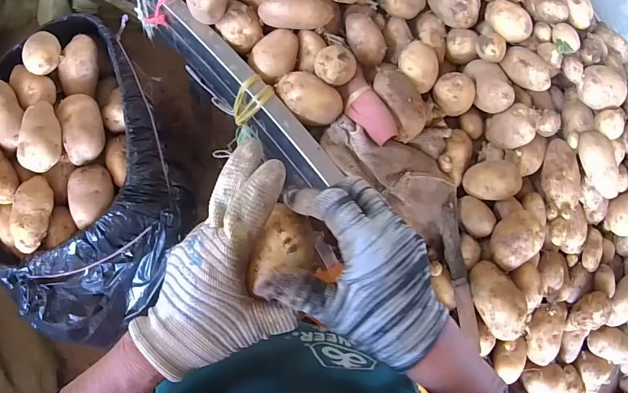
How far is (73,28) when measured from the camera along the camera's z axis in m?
0.543

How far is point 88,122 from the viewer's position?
0.522 metres

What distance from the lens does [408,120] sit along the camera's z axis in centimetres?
48.3

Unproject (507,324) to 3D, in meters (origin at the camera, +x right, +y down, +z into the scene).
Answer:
(0.258, 0.153, 0.445)

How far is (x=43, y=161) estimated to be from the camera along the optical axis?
1.545 ft

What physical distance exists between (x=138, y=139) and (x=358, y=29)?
0.361 meters

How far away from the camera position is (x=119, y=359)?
0.239m

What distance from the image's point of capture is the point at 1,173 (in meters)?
0.459

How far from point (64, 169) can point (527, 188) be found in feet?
2.388

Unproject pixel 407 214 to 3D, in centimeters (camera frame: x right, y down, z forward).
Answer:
(12.4, 2.1, 50.7)

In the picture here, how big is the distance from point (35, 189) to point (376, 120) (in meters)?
0.487

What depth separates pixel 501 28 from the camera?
1.600 ft

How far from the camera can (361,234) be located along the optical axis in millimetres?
247

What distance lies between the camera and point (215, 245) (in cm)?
24.5

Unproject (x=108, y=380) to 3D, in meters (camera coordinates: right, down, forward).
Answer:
(-0.143, 0.133, 0.230)
